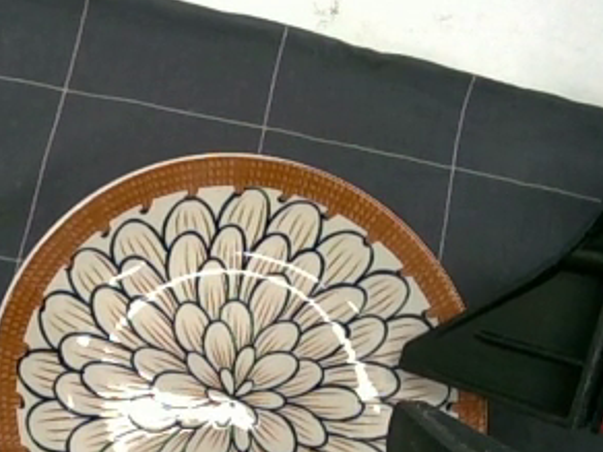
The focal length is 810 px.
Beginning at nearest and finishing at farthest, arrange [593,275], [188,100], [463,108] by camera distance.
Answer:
[593,275] < [188,100] < [463,108]

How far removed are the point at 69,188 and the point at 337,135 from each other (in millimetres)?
133

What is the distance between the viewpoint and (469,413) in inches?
13.53

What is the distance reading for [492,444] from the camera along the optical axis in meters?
0.119

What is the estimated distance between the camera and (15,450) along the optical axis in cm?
29.5

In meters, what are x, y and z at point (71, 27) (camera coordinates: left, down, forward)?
(0.113, -0.097, 0.396)

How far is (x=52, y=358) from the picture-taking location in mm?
323

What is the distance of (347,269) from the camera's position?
369mm

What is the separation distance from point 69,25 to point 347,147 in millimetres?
149

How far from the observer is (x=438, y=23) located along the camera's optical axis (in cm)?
44.9

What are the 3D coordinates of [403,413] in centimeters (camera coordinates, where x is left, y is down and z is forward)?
(-1.8, 3.3, 14.4)

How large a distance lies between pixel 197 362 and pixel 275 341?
36mm

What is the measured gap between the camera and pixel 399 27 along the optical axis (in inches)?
17.43

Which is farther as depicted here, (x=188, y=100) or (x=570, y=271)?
(x=188, y=100)

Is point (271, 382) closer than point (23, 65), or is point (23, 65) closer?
point (271, 382)

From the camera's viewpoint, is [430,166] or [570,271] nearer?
[570,271]

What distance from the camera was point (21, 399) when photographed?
307 mm

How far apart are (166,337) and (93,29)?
0.159 m

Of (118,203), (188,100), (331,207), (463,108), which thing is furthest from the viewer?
(463,108)

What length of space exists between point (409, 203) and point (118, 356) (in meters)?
0.160

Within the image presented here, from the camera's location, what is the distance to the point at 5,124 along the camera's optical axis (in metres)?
0.371

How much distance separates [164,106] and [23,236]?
9.4cm

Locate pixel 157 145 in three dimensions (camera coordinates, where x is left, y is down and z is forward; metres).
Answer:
(0.068, -0.038, 0.385)
